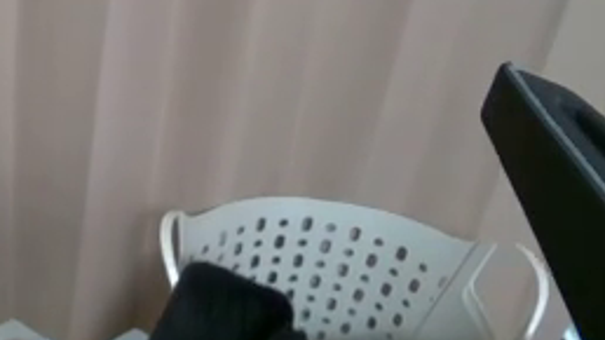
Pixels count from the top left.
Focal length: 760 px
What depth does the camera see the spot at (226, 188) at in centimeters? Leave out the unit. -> 106.1
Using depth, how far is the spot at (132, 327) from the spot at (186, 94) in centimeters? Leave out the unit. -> 45.8
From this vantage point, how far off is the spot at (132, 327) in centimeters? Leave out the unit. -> 123.5
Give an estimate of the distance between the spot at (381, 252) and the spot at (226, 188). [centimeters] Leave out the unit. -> 25.7
